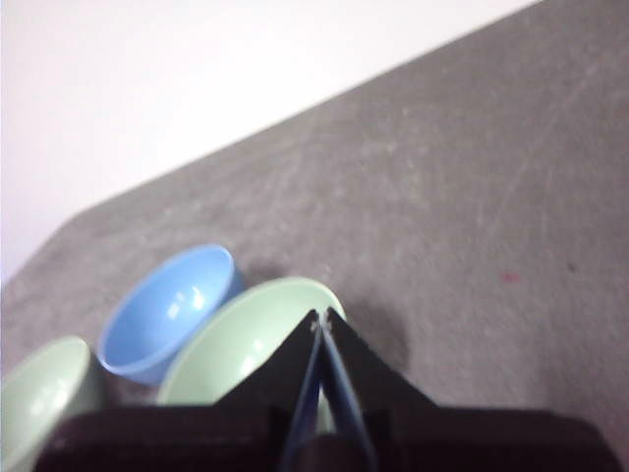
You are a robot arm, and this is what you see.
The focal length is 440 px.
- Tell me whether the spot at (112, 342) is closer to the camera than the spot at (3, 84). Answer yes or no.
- yes
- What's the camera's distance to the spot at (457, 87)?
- about 0.565m
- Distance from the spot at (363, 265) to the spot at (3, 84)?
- about 0.870m
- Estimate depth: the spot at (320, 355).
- about 0.112m
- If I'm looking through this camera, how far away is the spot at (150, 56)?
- about 0.783m
